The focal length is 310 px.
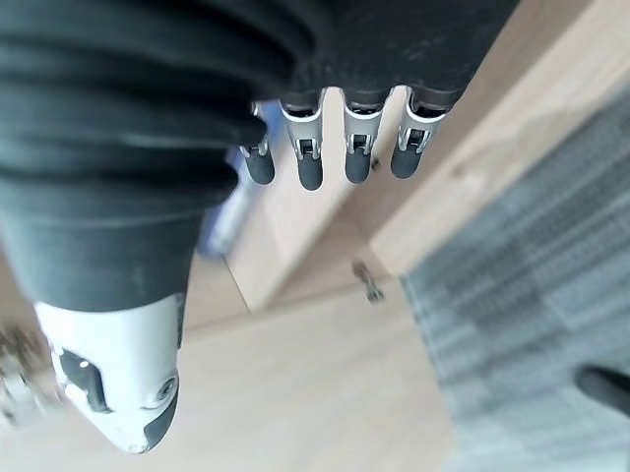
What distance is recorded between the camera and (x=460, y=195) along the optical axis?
61.8cm

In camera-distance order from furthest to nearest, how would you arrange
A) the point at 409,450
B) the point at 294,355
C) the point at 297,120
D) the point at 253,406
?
the point at 409,450, the point at 294,355, the point at 253,406, the point at 297,120

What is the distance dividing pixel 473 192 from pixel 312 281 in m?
0.358

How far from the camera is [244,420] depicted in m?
0.426

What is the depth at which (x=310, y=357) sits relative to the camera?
0.528 meters

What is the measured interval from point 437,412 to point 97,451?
2.162ft

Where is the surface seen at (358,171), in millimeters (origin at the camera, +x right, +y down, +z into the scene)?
(36, -47, 182)

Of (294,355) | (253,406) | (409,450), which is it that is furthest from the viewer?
(409,450)

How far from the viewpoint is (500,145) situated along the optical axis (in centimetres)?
55.7

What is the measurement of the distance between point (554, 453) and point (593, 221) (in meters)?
0.461

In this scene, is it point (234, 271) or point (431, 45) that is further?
point (234, 271)

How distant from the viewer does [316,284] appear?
0.597 meters

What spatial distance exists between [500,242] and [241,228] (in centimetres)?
52.1

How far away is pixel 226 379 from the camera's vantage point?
1.409 feet

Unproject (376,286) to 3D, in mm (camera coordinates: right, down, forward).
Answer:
(179, 81, 711)

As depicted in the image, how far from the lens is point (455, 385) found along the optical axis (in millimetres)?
739

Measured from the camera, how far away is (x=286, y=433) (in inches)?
18.02

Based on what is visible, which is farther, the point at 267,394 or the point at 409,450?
the point at 409,450

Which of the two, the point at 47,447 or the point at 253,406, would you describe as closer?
the point at 47,447

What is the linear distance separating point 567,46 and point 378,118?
0.569m

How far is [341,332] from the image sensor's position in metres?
0.592

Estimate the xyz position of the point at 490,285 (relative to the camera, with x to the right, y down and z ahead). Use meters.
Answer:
(0.405, 0.072, 0.656)

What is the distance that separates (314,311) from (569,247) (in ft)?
1.542
